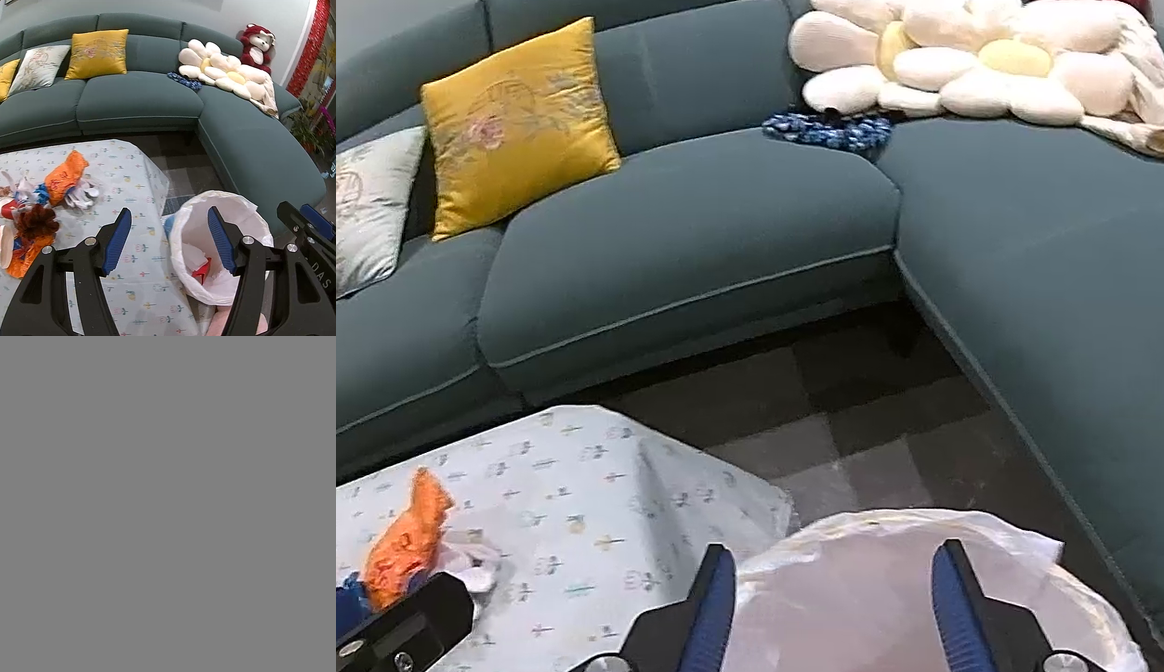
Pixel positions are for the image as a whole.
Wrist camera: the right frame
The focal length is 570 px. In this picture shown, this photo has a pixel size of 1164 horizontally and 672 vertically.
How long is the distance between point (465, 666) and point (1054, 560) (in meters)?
0.394

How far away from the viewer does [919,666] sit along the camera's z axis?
0.376m

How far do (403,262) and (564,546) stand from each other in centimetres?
93.7

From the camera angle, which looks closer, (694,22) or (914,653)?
(914,653)

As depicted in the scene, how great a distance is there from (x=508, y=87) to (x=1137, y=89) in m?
1.283

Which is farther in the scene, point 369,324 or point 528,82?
point 528,82

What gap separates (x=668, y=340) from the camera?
91.2 cm

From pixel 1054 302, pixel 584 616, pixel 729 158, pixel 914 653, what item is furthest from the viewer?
pixel 729 158

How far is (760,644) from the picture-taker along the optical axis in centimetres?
31.6

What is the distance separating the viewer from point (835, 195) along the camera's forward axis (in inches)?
35.25

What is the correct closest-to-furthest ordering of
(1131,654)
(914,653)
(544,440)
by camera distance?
(1131,654) < (914,653) < (544,440)

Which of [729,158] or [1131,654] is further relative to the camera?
[729,158]

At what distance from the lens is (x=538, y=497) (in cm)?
43.2

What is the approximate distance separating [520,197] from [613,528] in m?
0.909

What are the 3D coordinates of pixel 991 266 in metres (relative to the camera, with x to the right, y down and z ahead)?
(0.295, -0.093, 0.669)

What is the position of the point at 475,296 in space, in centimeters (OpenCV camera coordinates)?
(-46.6, -7.9, 89.8)

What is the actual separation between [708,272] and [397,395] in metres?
0.561

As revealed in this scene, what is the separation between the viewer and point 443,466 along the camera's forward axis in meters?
0.486

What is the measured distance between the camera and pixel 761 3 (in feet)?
4.134

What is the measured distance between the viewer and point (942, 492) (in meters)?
0.870

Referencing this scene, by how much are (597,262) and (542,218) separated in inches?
9.56

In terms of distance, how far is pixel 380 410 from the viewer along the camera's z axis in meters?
0.834

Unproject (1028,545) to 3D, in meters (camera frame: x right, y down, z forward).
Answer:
(0.161, 0.120, 0.291)
